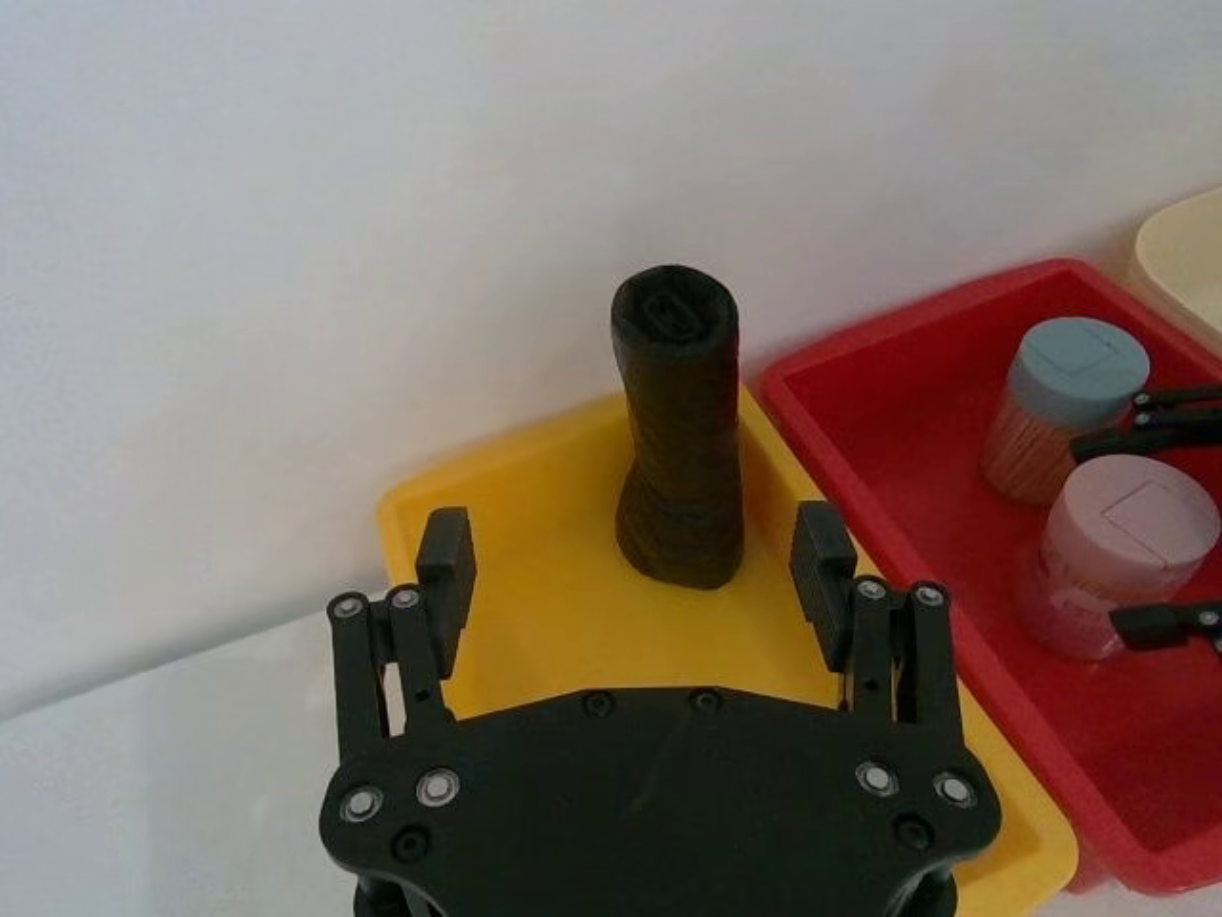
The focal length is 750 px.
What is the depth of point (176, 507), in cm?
33.9
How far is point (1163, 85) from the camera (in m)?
0.34
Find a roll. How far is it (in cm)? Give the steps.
Location: (678, 440)
Opposite edges: (630, 428), (737, 426)
Size in pixels = √((737 − 630)² + (428 − 426)²) = 107 px
Actual size ≈ 4.0 cm
Distance = focal length × actual size ÷ size in pixels = 750 × 4.0 ÷ 107 = 28.0 cm
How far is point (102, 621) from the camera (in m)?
0.38
